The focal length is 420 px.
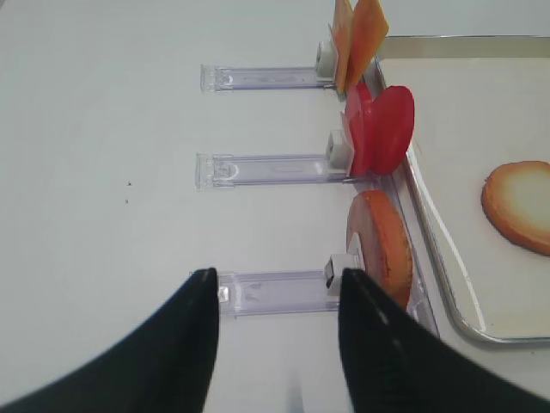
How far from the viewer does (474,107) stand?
46.7cm

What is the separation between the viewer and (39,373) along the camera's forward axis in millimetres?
295

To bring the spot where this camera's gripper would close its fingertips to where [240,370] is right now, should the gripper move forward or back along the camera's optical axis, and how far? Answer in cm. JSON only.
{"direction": "forward", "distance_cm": 18.0}

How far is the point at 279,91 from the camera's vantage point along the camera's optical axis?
479 mm

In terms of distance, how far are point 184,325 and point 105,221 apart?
312 mm

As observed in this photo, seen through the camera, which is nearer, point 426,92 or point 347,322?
point 347,322

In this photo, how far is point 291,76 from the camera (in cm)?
49.3

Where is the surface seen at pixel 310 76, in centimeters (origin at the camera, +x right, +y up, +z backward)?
(4.1, 13.0, -49.3)

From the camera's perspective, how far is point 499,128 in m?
0.450

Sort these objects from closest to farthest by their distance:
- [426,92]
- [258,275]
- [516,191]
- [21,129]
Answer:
[258,275] < [516,191] < [21,129] < [426,92]

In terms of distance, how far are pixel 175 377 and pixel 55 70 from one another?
0.500 meters

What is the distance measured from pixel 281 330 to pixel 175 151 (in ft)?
0.672

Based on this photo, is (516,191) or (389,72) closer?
(516,191)

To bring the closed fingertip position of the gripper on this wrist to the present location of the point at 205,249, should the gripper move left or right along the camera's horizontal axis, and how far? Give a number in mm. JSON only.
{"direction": "left", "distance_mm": 60}

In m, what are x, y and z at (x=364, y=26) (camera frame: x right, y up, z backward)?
(0.086, 0.156, -0.410)

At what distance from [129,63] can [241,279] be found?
30.6cm

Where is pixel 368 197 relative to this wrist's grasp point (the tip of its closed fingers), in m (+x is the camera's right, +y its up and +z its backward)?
(0.061, 0.021, -0.162)

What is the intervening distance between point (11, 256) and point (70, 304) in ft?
0.231

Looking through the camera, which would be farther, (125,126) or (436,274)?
(125,126)

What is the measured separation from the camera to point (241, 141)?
1.413ft

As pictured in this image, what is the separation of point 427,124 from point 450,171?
6.5 centimetres

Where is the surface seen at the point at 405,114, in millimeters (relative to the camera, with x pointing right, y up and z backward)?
(105, 59, -343)

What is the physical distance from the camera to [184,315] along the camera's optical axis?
8.9 cm

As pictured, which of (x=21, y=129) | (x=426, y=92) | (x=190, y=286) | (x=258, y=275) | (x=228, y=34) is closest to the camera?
(x=190, y=286)

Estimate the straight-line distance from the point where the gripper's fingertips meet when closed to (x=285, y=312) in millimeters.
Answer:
216

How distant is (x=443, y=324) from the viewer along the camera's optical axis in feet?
1.062

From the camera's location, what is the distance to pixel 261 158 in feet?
1.369
